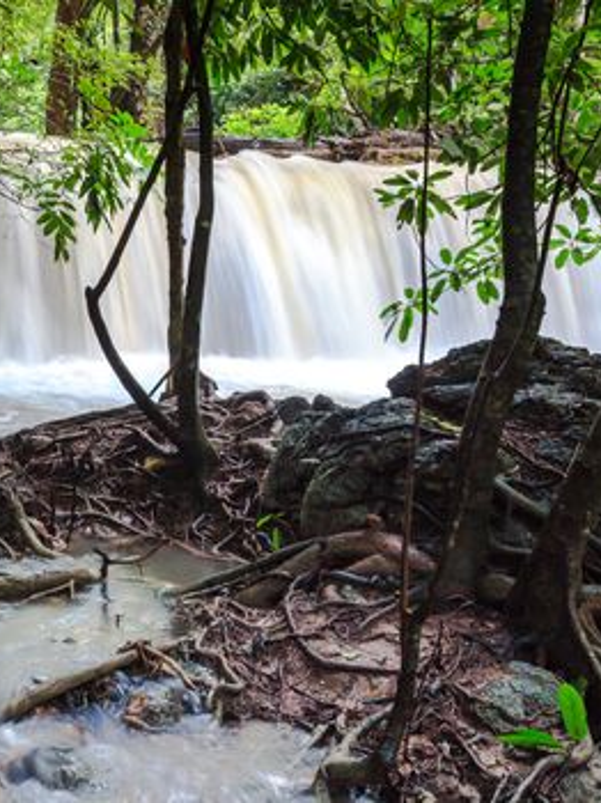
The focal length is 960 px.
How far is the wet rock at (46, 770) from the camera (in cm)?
298.6
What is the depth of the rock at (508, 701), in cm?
319.5
